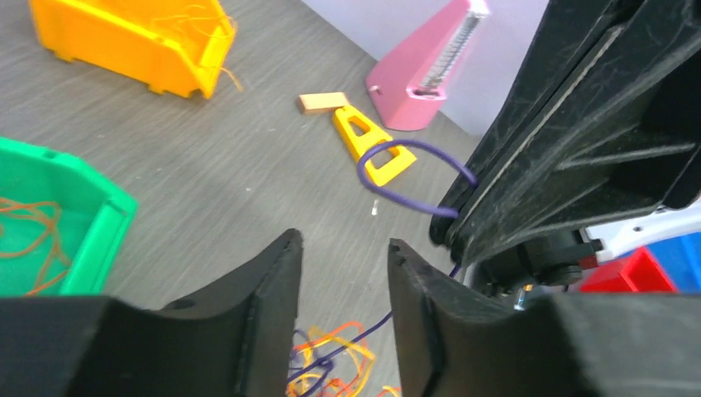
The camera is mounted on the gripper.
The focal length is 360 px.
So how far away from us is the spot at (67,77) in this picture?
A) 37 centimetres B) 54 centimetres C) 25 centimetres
A
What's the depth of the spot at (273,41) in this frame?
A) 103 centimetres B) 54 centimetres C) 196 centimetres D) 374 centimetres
B
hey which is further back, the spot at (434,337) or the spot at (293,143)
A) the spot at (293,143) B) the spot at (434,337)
A
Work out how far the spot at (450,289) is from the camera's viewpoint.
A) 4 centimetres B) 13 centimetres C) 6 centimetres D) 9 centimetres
D
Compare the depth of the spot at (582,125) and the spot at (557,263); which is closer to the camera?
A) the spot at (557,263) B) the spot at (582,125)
B
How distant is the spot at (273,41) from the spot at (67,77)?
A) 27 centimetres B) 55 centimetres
A
